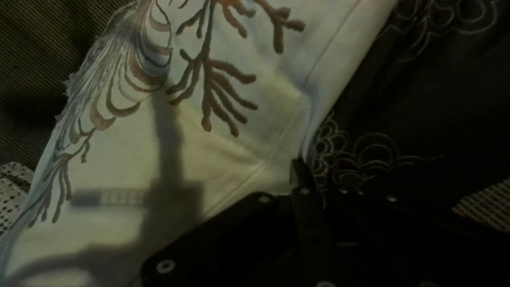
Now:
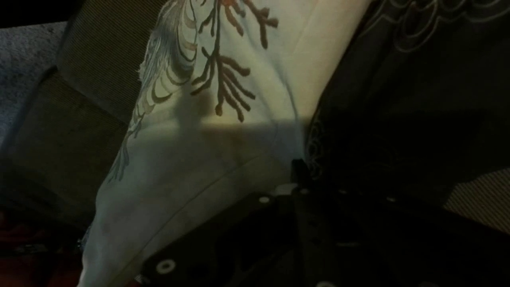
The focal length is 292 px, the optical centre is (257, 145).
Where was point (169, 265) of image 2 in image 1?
on the gripper
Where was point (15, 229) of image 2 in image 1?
out of view
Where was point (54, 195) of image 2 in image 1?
out of view
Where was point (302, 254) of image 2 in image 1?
on the gripper
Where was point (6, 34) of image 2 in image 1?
out of view
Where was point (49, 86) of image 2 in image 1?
out of view
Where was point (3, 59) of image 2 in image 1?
out of view
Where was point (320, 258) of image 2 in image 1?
on the gripper
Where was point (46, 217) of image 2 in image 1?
out of view
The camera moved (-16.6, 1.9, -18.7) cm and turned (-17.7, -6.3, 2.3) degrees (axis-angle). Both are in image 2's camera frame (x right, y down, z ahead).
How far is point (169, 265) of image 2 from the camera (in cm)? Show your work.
Match in image 1: it moves with the camera, so can't triangulate
Depth ≈ 8.4 cm
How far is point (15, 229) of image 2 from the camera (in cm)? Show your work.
Match in image 1: out of view, so can't triangulate
Depth ≈ 90.5 cm
